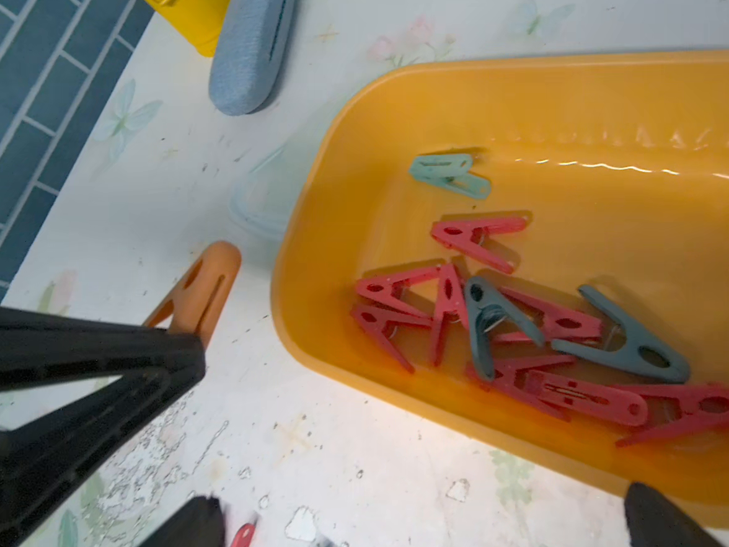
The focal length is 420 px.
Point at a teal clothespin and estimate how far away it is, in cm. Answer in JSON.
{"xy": [441, 170], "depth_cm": 26.5}
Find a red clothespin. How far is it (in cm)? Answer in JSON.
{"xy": [462, 234], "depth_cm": 25.2}
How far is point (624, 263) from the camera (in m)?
0.221
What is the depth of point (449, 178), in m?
0.277
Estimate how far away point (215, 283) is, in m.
0.149
